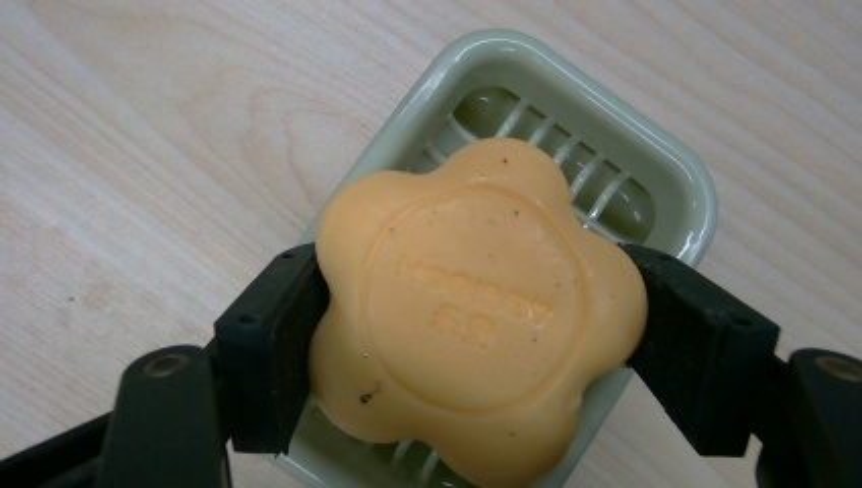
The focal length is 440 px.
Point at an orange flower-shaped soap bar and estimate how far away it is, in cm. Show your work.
Position in the image: (486, 314)
Endpoints: (371, 441), (556, 166)
Apparent size = sqrt((556 - 371)**2 + (441 - 166)**2) = 331 px
Actual size ~ 5.9 cm
Distance from the camera = focal length * actual size / apparent size = 440 * 5.9 / 331 = 7.8 cm
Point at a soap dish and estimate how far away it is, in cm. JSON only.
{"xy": [499, 88], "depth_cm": 12.5}
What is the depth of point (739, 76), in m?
0.150
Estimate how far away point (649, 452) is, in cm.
13.9
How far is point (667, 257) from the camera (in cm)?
8.7
